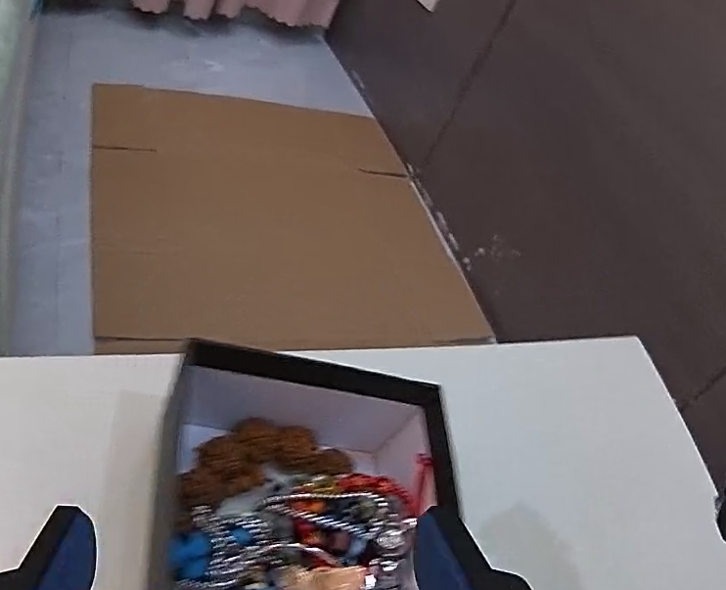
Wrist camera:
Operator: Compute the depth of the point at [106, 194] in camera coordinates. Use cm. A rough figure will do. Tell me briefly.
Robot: 94 centimeters from the camera.
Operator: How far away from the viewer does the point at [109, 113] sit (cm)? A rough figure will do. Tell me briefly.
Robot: I'd say 109 centimeters.
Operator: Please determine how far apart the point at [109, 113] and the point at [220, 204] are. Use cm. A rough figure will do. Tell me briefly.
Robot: Estimated: 33 centimeters.
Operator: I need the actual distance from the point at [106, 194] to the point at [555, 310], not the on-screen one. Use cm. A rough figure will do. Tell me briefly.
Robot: Roughly 77 centimeters.
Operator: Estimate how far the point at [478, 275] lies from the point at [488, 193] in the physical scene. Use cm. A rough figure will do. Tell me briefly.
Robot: 16 centimeters or so.
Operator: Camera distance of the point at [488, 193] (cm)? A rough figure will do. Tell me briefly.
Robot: I'd estimate 112 centimeters.
